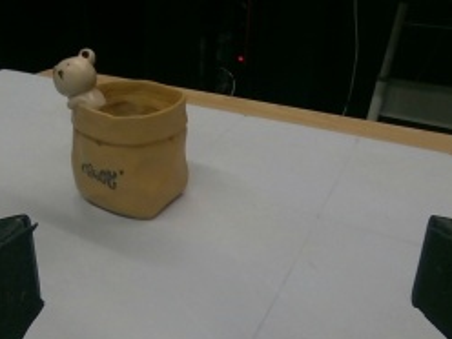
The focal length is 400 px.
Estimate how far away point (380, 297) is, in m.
0.218
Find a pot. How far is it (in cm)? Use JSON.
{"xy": [130, 154], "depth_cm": 24.9}
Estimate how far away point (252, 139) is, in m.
0.385
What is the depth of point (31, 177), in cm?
33.2
